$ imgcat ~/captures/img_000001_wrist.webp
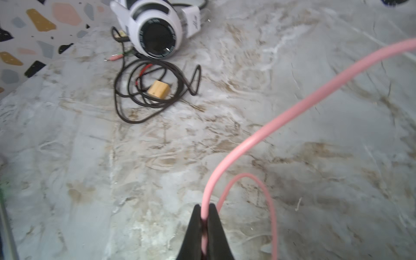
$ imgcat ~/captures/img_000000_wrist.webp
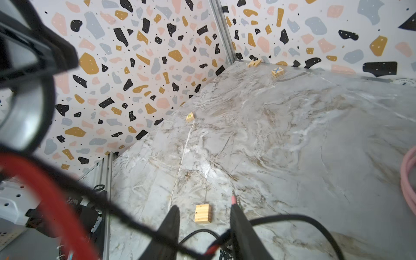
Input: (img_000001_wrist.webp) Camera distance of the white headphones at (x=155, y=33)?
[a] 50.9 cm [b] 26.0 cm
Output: b
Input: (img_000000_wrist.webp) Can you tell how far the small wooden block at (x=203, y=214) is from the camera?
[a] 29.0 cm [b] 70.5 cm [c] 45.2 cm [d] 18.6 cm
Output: a
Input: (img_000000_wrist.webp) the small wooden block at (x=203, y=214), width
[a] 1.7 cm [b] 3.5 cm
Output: b
